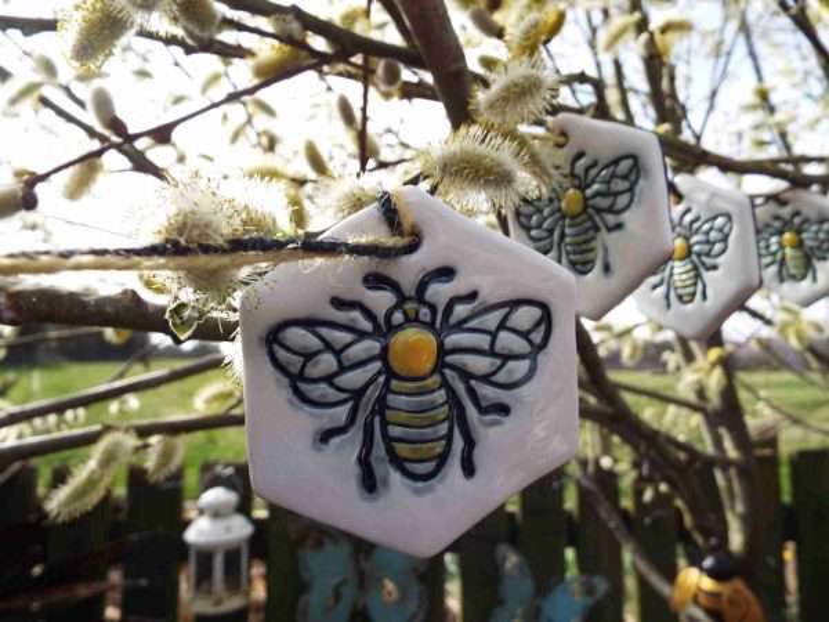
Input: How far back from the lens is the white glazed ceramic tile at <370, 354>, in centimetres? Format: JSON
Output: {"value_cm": 22.9}
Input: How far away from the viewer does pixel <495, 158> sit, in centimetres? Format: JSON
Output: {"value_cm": 24.7}
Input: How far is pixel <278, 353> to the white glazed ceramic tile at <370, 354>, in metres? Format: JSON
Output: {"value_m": 0.020}
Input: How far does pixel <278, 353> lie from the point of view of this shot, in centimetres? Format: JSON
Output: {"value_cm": 22.5}
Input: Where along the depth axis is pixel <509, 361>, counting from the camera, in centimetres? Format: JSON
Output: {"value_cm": 23.4}
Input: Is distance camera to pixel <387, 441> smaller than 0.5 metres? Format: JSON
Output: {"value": true}
